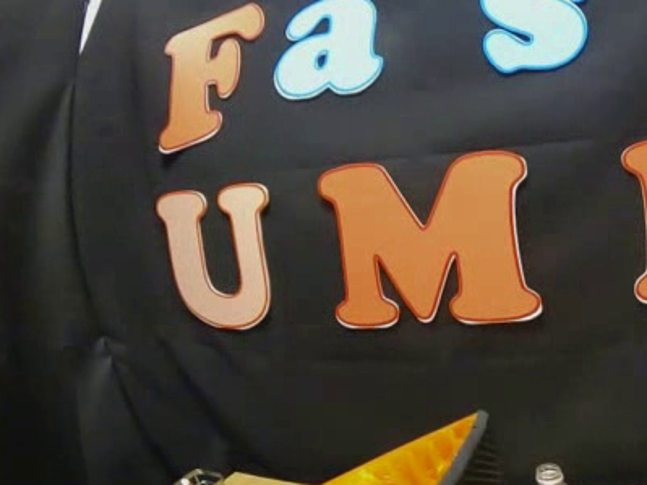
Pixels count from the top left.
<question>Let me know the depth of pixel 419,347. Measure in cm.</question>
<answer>82.1 cm</answer>
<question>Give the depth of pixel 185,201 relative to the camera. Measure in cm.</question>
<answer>100.3 cm</answer>
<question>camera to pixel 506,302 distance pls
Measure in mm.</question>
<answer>759 mm</answer>
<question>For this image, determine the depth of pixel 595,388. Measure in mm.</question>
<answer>709 mm</answer>
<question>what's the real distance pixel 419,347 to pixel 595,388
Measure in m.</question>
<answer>0.292 m</answer>
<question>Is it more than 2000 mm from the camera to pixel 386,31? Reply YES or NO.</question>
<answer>NO</answer>
